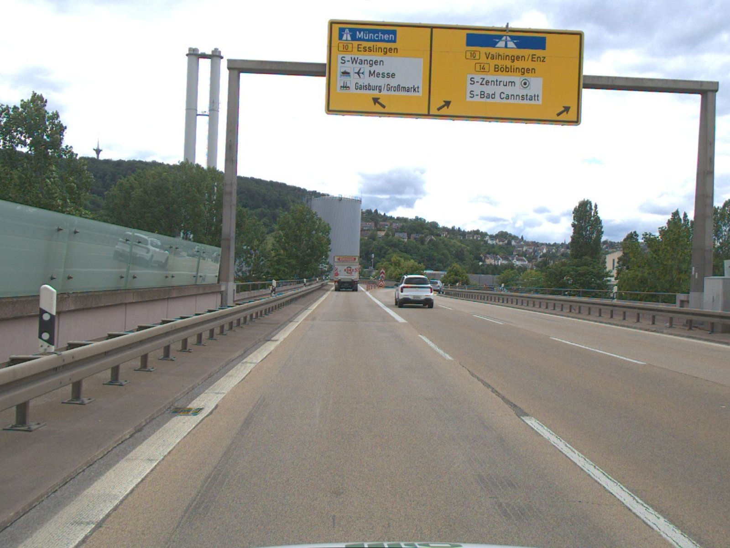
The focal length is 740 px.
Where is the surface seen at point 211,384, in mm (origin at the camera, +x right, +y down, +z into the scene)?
(-2101, 1440, 10103)

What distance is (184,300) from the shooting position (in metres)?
17.1

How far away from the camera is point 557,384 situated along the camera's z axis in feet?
34.7

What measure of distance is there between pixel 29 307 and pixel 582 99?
1887cm

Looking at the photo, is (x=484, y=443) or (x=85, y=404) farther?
(x=85, y=404)

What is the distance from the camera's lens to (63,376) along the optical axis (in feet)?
21.2

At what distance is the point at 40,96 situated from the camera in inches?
1045

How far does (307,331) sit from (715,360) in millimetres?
10653

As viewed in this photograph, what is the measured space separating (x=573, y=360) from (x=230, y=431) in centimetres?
853

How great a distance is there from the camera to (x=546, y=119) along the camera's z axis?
23.0m

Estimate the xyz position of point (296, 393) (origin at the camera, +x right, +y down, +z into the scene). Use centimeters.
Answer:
(-89, 148, 957)

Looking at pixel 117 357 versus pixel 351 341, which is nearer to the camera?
pixel 117 357

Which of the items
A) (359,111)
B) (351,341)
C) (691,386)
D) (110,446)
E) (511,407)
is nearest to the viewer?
(110,446)

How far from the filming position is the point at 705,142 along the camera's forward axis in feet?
76.9

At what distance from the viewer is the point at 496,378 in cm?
1113

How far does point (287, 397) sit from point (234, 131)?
15.2 metres

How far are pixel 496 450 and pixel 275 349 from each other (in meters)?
9.34

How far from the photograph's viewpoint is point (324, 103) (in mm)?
22857

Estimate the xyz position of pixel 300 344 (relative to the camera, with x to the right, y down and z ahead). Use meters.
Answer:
(-1.48, 1.52, 16.82)

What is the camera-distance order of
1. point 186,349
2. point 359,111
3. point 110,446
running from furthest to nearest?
1. point 359,111
2. point 186,349
3. point 110,446

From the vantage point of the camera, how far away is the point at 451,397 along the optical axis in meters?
9.35

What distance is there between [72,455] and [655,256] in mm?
30280

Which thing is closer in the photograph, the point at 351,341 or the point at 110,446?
the point at 110,446
